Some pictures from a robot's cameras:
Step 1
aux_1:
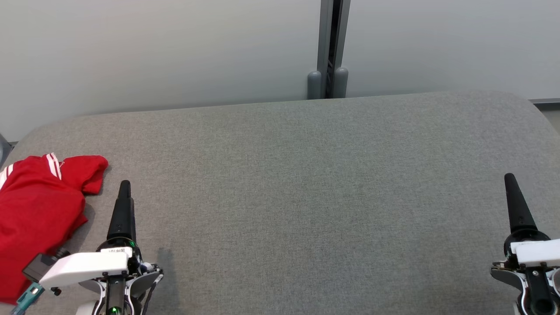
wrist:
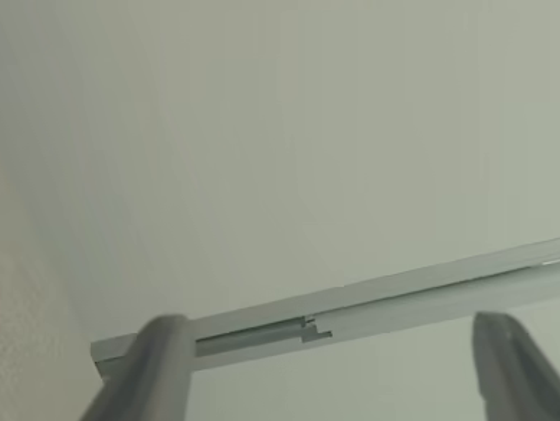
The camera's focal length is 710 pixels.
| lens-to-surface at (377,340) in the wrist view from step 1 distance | 780 mm. |
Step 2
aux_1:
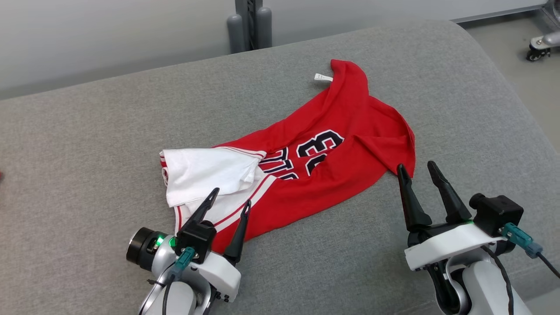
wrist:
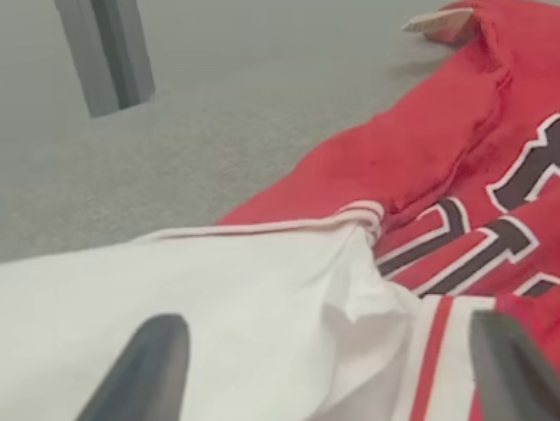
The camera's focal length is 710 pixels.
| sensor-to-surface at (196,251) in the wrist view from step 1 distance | 728 mm. |
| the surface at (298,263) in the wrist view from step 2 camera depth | 178 mm. |
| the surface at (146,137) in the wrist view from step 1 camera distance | 677 mm. |
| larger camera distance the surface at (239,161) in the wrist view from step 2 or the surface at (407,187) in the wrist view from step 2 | The surface at (239,161) in the wrist view from step 2. |
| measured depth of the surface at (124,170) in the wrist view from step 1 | 690 mm. |
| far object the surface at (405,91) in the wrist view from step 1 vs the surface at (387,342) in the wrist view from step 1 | The surface at (387,342) in the wrist view from step 1. |
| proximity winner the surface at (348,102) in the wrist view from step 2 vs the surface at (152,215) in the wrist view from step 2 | The surface at (152,215) in the wrist view from step 2. |
